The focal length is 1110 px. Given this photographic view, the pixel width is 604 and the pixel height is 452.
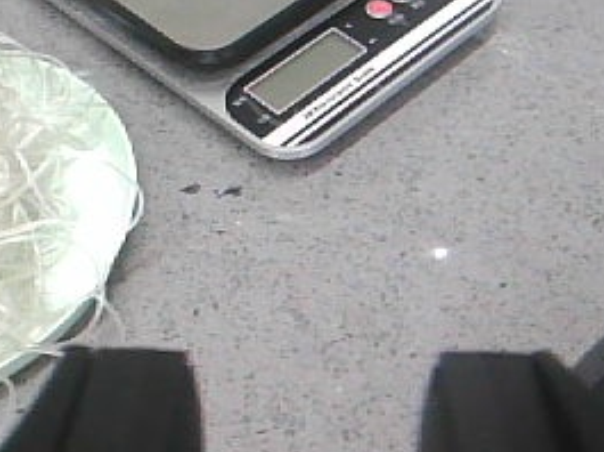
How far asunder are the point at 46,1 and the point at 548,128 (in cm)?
24.7

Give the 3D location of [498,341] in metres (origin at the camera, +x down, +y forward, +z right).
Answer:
(0.041, 0.402, 0.070)

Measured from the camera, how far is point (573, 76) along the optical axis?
19.21 inches

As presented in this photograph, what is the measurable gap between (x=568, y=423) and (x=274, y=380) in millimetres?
300

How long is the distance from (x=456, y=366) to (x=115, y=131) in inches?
13.86

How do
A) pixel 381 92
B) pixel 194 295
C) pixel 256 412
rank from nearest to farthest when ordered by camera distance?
pixel 256 412
pixel 194 295
pixel 381 92

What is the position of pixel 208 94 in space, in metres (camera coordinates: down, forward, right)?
(-0.054, 0.459, -0.039)

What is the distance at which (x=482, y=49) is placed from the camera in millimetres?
503

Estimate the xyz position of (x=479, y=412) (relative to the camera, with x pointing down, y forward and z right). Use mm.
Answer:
(17, 105, 17)

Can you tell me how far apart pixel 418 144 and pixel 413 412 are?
0.416ft

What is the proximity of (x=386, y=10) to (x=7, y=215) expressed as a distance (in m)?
0.189

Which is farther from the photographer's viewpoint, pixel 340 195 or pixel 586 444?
pixel 340 195

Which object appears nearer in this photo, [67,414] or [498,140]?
[67,414]

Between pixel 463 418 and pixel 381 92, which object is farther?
pixel 381 92

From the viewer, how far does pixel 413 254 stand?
1.403 feet

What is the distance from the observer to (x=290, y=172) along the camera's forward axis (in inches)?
18.03

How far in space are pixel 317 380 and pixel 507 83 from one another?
0.563 ft

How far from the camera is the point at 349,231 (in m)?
0.436

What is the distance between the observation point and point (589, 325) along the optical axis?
404 mm

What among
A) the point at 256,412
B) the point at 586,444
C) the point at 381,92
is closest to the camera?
the point at 586,444

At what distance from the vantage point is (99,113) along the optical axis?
0.456 metres

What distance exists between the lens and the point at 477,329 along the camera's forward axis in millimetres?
404

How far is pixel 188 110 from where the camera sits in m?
0.483
